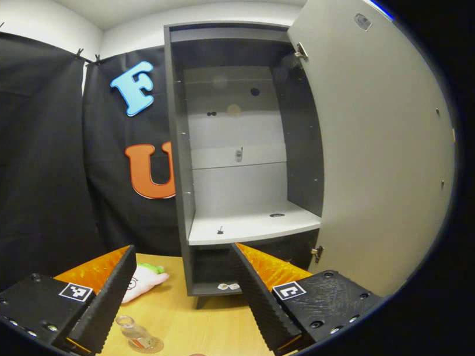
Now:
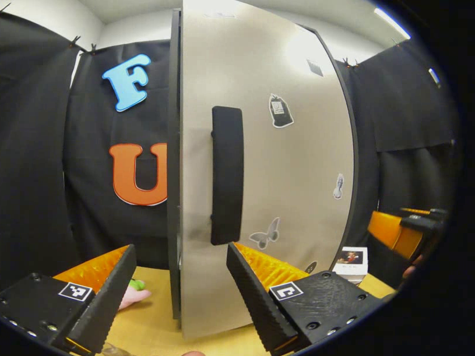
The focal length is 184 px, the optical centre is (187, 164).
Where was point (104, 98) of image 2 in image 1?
[114, 105]
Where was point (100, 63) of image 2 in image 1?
[106, 73]
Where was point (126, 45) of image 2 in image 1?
[128, 53]
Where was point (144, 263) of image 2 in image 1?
[162, 252]
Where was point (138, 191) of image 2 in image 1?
[154, 186]
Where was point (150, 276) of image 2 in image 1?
[167, 262]
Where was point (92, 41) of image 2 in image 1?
[95, 51]
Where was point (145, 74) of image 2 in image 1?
[150, 80]
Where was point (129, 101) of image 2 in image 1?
[138, 105]
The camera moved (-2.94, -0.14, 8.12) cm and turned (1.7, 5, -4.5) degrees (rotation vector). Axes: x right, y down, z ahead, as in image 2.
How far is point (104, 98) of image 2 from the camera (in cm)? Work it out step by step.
Same point in image 1: (114, 105)
Lens distortion: too large to triangulate
Depth by eye: about 78.3 cm
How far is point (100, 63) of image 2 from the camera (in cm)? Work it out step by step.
Same point in image 1: (106, 73)
Lens distortion: too large to triangulate
Depth by eye: about 78.4 cm
